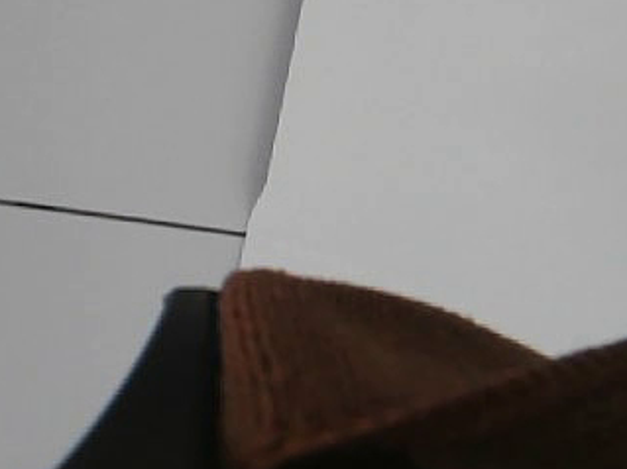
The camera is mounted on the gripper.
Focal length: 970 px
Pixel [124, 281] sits 41.4 in from the camera.
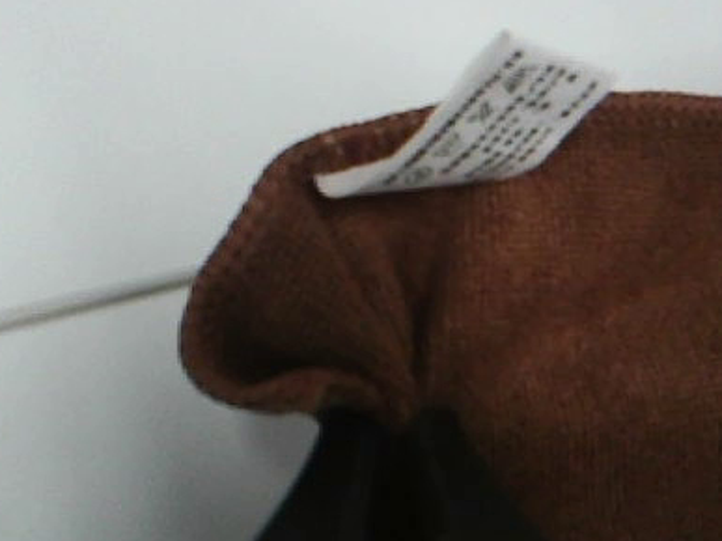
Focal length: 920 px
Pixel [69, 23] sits 9.3 in from the camera.
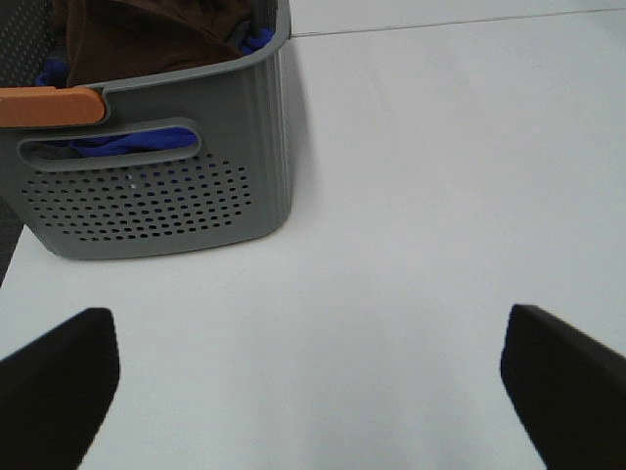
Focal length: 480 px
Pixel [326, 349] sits 15.2 in from the camera.
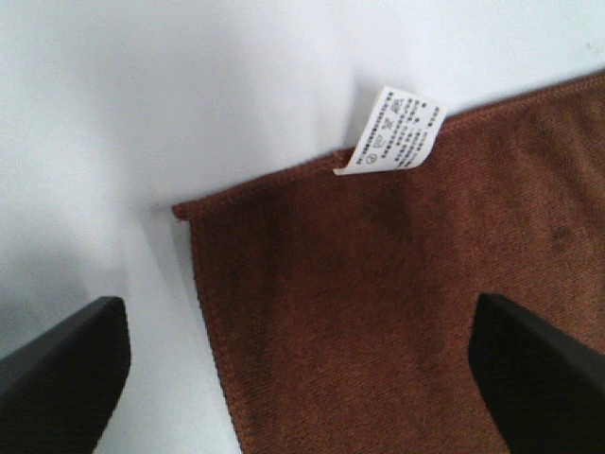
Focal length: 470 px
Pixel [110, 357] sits 4.3 in from the camera.
